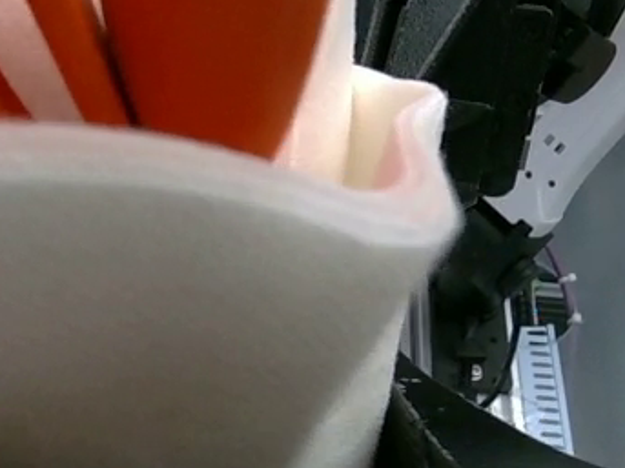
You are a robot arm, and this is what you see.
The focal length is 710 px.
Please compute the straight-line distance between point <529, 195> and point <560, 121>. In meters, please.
0.059 m
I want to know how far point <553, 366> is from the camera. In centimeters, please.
66.9 cm
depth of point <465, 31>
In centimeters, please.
18.0 cm
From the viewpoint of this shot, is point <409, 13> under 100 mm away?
no
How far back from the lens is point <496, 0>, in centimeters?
17.8 cm
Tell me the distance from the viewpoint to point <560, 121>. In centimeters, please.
53.1 cm
